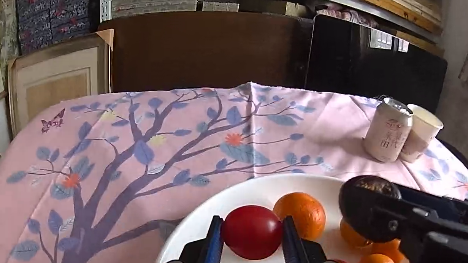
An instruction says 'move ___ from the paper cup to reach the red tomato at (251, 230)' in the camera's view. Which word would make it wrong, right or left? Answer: right
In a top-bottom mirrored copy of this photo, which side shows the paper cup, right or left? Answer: right
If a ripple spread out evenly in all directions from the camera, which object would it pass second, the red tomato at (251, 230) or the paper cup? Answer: the paper cup
